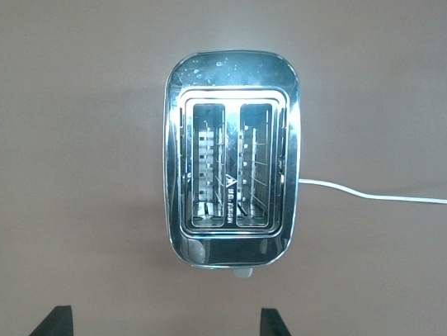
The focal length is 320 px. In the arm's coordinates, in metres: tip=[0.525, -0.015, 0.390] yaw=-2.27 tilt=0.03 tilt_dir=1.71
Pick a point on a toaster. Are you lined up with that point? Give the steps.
Toaster: at (229, 157)
Where the gripper would land: (184, 224)
Offset right in the picture: about 0.054 m
Offset up in the picture: about 0.078 m
Picture right, in the arm's axes = (cos(yaw), sin(yaw)) = (cos(-2.27), sin(-2.27)) = (-0.644, -0.765)
Picture up, in the arm's axes = (-sin(yaw), cos(yaw)) = (0.765, -0.644)
Move = offset right * picture right + offset up * picture up = 0.054 * (-0.644, -0.765) + 0.078 * (0.765, -0.644) = (0.025, -0.092) m
Goal = tip + move = (0.525, -0.015) + (0.025, -0.092) = (0.550, -0.107) m
Distance to move = sqrt(0.025^2 + (-0.092)^2) = 0.095 m
Lined up (within 0.02 m)? 0.095 >= 0.02, so no
